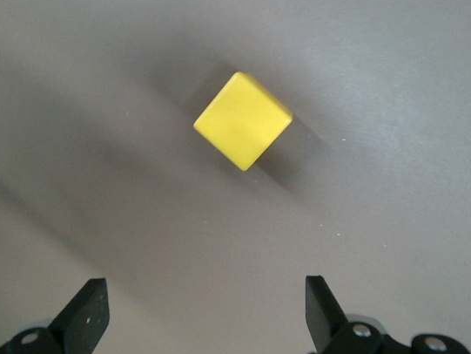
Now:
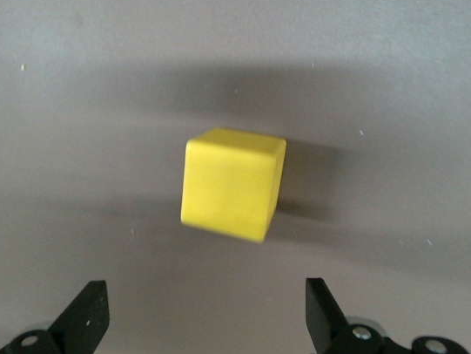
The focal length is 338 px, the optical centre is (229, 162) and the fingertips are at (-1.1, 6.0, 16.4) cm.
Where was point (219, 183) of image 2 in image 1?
[241, 113]
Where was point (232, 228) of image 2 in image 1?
[229, 150]
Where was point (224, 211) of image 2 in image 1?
[230, 134]
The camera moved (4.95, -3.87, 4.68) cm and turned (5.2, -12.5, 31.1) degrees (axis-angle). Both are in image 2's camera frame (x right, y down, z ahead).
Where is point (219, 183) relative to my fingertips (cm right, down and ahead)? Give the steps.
Same point in image 1: (241, 113)
Lens distortion: small
Corrected for the turn = (241, 113) rotated by (-5.2, 12.5, -31.1) degrees = (293, 123)
Shift in x = 293 - 219 = 74 px
Pixels from centre = 293 - 229 = 64 px
Depth = (focal length × move right - pixels from centre × move ahead) / shift = (338 × 4.95 - 64 × 4.68) / 74 = (1673.1 - 299.52) / 74 = 1373.58 / 74 = 18.6 cm
Right of the camera = (x - centre x) × depth / focal length = (219 - 229) × 18.6 / 338 = -0.6 cm
Down from the camera = (y - centre y) × depth / focal length = (183 - 162) × 18.6 / 338 = 1.2 cm
Offset = (right, down, depth) - fingertips = (-0.6, 1.2, 18.6) - (-1.1, 6.0, 16.4) = (0.5, -4.8, 2.2) cm
Would closing now pinch that exact spot? no
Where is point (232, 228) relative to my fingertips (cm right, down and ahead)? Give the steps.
Same point in image 1: (229, 150)
Lens distortion: small
Corrected for the turn = (229, 150) rotated by (-5.2, 12.5, -31.1) degrees = (302, 161)
Shift in x = 302 - 232 = 70 px
Pixels from centre = 302 - 229 = 73 px
Depth = (focal length × move right - pixels from centre × move ahead) / shift = (338 × 4.95 - 73 × 4.68) / 70 = (1673.1 - 341.64) / 70 = 1331.46 / 70 = 19.0 cm
Right of the camera = (x - centre x) × depth / focal length = (232 - 229) × 19.0 / 338 = 0.2 cm
Down from the camera = (y - centre y) × depth / focal length = (228 - 162) × 19.0 / 338 = 3.7 cm
Offset = (right, down, depth) - fingertips = (0.2, 3.7, 19.0) - (-1.1, 6.0, 16.4) = (1.3, -2.3, 2.6) cm
Would closing now pinch that exact spot? no
